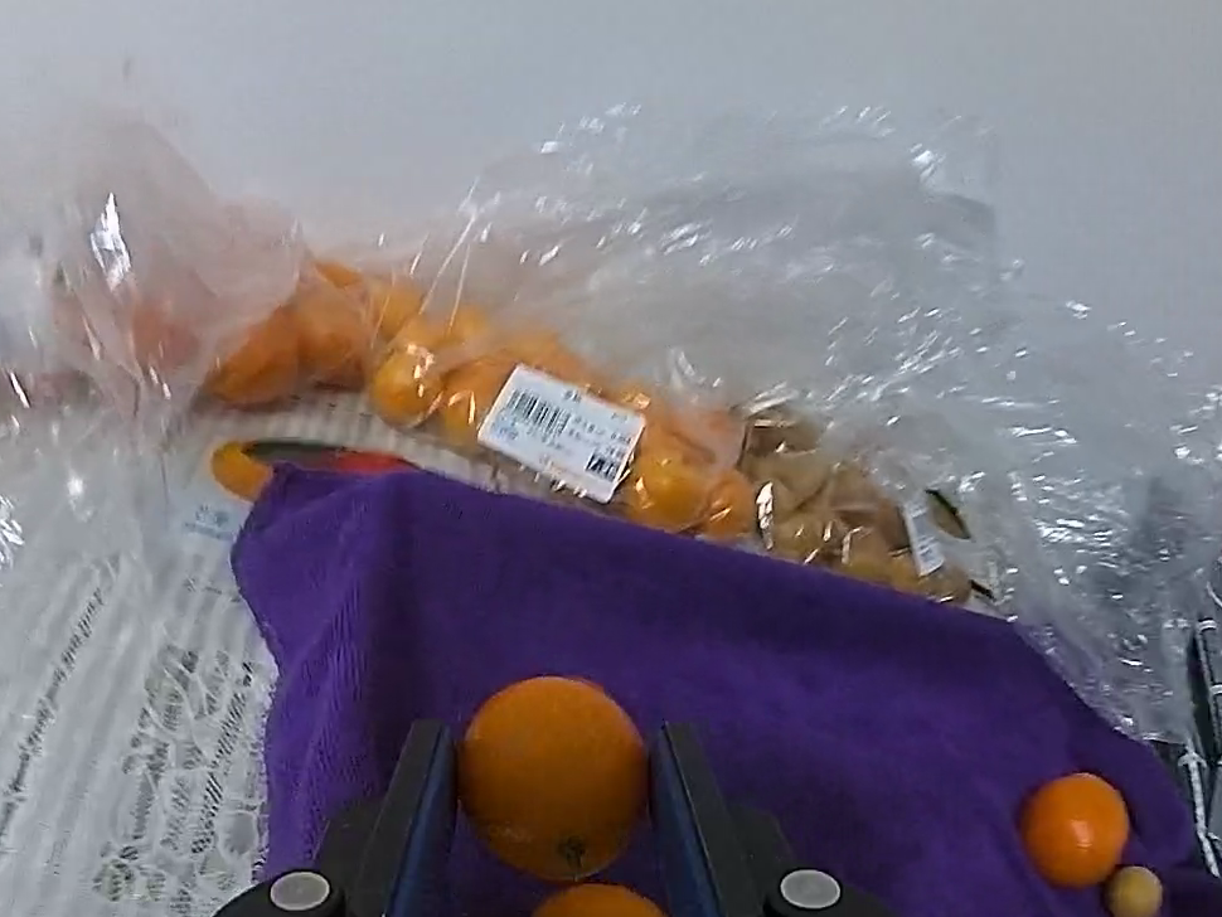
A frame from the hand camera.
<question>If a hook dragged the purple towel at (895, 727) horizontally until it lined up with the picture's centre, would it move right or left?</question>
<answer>left</answer>
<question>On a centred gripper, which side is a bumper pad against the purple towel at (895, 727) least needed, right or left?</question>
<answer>left</answer>
